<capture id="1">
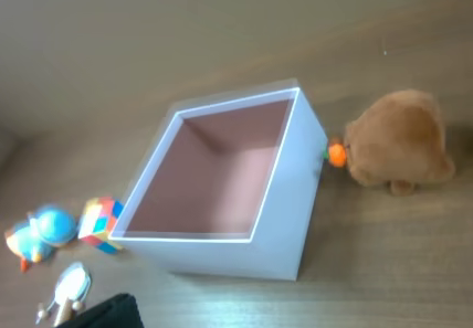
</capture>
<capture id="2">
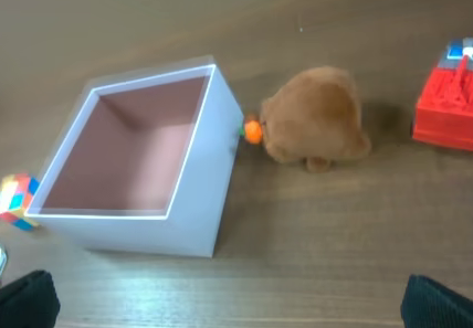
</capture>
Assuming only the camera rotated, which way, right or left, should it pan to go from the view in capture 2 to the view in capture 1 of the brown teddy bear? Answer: Left.
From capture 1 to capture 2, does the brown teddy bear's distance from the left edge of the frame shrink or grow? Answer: Shrink.
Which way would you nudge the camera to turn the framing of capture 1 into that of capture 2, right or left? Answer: Right.
